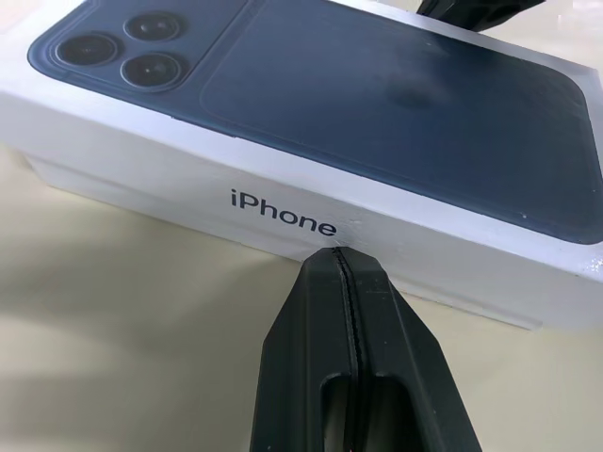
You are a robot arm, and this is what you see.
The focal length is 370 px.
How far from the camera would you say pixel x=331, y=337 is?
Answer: 2.4 in
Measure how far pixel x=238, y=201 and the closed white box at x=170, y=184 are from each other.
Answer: 0.7 in
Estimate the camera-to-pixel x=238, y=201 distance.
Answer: 3.6 in
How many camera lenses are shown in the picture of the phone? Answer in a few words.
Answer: Three lenses
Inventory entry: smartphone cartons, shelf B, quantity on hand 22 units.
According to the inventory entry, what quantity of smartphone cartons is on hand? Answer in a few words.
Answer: 22 units
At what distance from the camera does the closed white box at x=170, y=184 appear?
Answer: 3.6 in
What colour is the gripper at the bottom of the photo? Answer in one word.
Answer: Black
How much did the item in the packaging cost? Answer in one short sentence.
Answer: The photo can't tell me its price.
